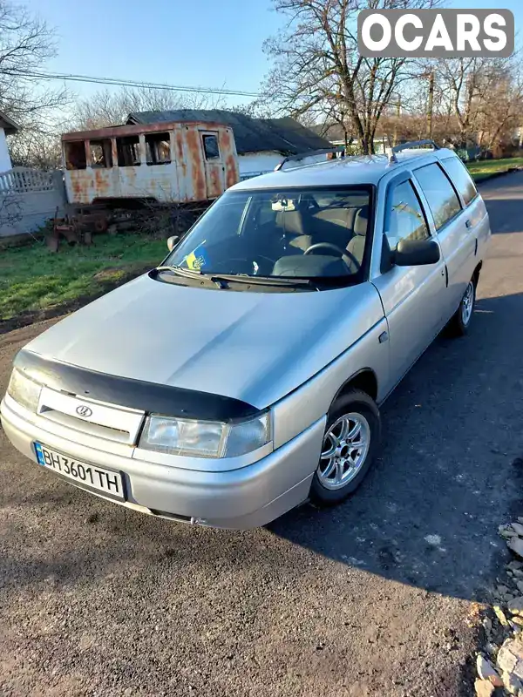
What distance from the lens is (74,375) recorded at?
2471 mm

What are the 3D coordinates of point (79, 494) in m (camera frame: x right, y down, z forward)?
(-1.11, 0.89, 3.15)

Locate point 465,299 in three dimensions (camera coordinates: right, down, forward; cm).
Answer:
(207, -50, 522)

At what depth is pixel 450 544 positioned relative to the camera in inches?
102

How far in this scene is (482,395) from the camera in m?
4.10

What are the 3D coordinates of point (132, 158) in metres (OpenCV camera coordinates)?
(-3.96, -5.83, 15.77)

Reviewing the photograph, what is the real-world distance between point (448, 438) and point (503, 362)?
61.1 inches

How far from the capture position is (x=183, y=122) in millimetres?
13445

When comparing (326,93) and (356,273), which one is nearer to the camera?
(356,273)

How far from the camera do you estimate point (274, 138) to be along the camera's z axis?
108 feet

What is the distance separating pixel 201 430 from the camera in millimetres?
2186

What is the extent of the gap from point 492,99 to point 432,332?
187ft

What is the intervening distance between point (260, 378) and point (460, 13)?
1955 centimetres

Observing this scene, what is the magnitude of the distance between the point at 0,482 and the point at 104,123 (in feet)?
170

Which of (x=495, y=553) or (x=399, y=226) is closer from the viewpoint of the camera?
(x=495, y=553)

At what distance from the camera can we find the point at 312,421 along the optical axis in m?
2.44

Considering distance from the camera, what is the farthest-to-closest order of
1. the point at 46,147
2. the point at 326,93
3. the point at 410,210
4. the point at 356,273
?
the point at 46,147 → the point at 326,93 → the point at 410,210 → the point at 356,273

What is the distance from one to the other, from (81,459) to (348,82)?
83.4 ft

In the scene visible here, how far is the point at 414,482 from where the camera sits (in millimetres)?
3082

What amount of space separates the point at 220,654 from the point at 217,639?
0.25 feet

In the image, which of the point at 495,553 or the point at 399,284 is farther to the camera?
the point at 399,284

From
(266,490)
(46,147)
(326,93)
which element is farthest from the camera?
(46,147)

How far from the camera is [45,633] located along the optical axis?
223 cm
